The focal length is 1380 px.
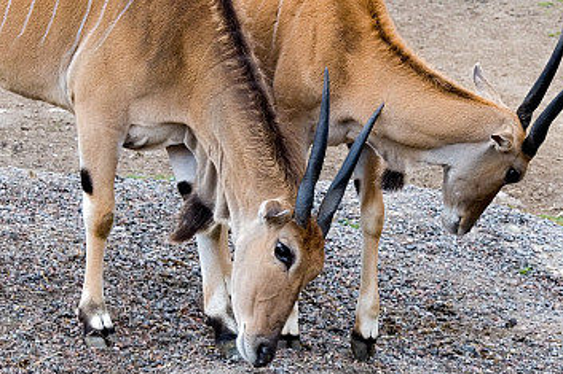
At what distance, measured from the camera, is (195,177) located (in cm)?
553

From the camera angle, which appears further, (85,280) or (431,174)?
(431,174)

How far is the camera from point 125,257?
6.23 meters

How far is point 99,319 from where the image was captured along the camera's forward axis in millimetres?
5361

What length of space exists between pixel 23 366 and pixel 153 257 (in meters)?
1.24

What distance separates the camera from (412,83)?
5.56m

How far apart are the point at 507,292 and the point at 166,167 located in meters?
2.87

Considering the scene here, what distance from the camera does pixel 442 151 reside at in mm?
5583

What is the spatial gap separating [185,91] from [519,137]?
1.34 metres

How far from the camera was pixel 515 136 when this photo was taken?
5455 millimetres

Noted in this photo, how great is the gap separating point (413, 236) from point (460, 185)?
1.42 metres

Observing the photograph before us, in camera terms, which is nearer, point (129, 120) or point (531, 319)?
point (129, 120)

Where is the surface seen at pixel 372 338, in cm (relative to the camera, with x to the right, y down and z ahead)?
(38, 63, 573)

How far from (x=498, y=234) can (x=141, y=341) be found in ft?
8.13

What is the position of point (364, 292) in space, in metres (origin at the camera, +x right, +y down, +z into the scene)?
(0.34, 0.44, 5.71)

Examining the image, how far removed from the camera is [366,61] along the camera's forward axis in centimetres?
561

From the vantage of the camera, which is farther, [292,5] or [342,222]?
[342,222]

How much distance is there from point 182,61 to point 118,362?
117cm

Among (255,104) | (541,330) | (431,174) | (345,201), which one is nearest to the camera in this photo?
(255,104)

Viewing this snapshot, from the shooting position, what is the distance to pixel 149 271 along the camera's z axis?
6.13 meters

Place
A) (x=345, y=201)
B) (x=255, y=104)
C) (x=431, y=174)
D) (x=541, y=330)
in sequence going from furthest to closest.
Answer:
(x=431, y=174), (x=345, y=201), (x=541, y=330), (x=255, y=104)

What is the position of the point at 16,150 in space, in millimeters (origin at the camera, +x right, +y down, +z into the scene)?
(-1631, -228, 8581)

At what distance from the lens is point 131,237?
645 cm
